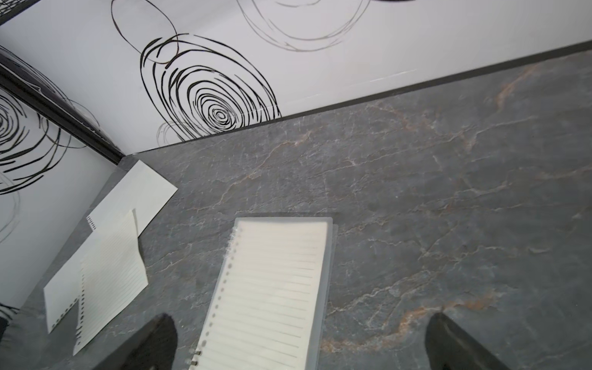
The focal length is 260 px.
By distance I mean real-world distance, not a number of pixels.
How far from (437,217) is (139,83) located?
0.626 metres

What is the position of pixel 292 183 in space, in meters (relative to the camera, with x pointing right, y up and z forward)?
(-0.005, 0.003, 0.388)

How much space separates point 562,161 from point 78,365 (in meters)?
0.653

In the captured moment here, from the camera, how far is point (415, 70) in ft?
1.282

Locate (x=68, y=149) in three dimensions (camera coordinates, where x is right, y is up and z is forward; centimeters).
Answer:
(-61.4, 8.9, 70.2)

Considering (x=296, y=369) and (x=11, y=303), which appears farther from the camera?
(x=11, y=303)

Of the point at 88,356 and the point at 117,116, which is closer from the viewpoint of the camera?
the point at 88,356

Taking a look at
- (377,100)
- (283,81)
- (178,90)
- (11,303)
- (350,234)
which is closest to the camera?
(350,234)

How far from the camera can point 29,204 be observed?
631mm

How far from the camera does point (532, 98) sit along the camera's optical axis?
0.930 ft

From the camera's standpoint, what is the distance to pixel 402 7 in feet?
1.092

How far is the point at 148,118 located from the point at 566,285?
0.772 m

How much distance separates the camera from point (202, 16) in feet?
1.360

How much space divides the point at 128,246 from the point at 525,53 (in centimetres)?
69.9

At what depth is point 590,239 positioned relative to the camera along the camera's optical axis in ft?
0.661

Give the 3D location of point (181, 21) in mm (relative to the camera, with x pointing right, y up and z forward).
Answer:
(-192, 256, 430)

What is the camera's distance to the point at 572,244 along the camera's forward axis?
205 millimetres

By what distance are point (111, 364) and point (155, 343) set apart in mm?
15

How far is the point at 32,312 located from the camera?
0.527 meters

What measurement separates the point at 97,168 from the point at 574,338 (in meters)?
0.976

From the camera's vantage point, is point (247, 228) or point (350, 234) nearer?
point (350, 234)

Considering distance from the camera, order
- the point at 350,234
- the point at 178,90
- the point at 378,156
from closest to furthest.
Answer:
the point at 350,234 → the point at 378,156 → the point at 178,90

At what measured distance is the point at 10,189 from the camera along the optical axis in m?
0.607
